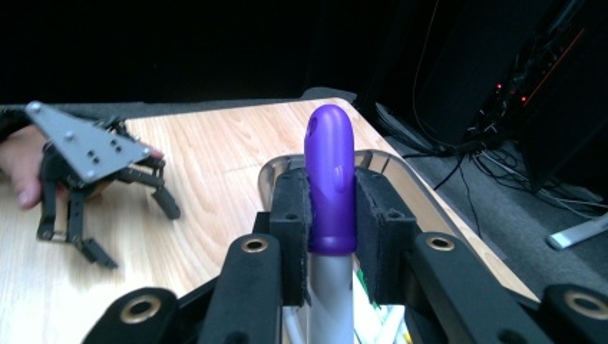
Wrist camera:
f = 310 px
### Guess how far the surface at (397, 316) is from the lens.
It's 0.31 metres away.

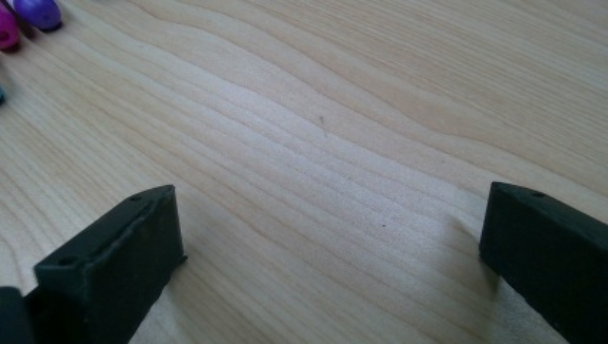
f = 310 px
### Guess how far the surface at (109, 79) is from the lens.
It's 0.13 metres away.

